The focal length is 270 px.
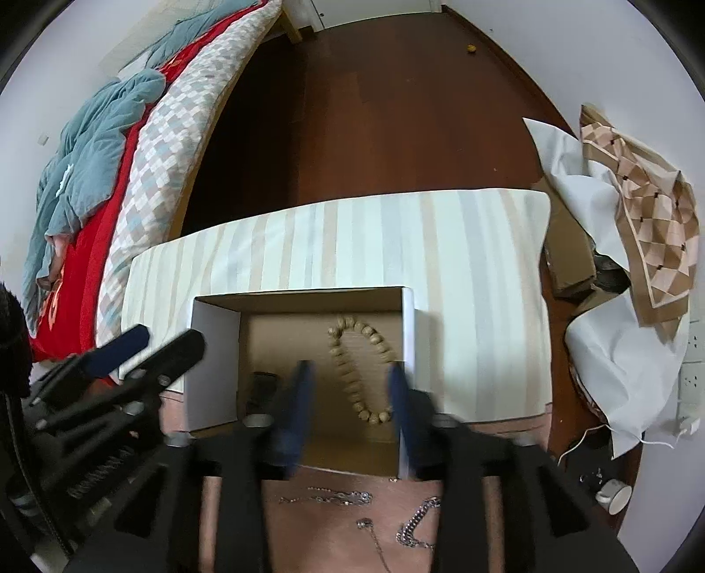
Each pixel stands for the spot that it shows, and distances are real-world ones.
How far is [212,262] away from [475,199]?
11.70 inches

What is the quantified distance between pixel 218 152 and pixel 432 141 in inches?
37.64

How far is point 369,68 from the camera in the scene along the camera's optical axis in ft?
3.086

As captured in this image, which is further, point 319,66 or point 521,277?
point 319,66

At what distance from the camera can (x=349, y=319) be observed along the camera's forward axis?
0.777ft

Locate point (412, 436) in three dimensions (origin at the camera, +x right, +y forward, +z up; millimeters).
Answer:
(18, 70, -40)

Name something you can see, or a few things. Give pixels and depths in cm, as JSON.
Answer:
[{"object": "box", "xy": [410, 326], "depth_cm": 15.5}]

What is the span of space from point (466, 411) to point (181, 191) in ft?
1.974

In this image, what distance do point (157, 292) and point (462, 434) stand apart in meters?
0.408

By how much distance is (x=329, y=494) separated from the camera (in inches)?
8.18

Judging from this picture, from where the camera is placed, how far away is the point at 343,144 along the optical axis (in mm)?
852

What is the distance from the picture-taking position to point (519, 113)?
0.699 metres

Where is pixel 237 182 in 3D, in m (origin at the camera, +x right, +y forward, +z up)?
(-0.447, 0.947, 0.467)

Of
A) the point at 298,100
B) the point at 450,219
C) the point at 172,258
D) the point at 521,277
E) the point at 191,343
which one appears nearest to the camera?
the point at 191,343

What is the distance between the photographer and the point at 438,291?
0.737 ft

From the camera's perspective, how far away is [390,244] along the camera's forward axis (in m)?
0.245

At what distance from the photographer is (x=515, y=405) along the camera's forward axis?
18.5cm
